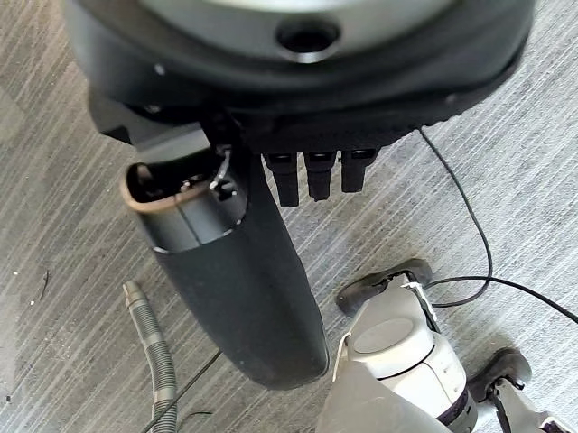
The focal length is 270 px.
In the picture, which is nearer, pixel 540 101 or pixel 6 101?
pixel 540 101

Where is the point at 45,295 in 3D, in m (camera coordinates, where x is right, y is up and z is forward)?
(-0.697, -0.202, 0.771)

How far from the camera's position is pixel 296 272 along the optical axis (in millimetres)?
84

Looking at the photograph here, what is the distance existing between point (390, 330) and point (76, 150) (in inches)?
34.95

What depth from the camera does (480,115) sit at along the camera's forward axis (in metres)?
0.52

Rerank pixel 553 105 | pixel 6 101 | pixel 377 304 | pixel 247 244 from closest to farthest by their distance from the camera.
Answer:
pixel 247 244 < pixel 377 304 < pixel 553 105 < pixel 6 101

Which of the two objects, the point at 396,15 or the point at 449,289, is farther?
the point at 449,289

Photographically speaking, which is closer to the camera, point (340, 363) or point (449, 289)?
point (340, 363)

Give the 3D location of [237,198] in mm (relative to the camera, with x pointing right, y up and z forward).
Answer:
(-12, 6, 62)

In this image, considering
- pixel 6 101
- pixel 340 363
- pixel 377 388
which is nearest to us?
pixel 377 388

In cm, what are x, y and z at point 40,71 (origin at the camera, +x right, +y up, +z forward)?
(-72.2, 44.6, 77.3)

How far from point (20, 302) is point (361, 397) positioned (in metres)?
1.06

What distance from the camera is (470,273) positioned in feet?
1.75

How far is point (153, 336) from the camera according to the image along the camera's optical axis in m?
0.68

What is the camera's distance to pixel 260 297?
7.3 centimetres

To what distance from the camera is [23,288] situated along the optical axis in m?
0.79

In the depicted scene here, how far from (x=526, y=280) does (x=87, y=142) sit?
1.07 meters

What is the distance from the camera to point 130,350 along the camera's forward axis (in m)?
0.70

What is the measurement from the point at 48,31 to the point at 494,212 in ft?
4.07

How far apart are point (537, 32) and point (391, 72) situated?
719mm

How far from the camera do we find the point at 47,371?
0.77 metres

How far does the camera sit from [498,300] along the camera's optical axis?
20.56 inches

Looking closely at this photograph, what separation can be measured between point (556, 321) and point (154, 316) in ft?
2.83
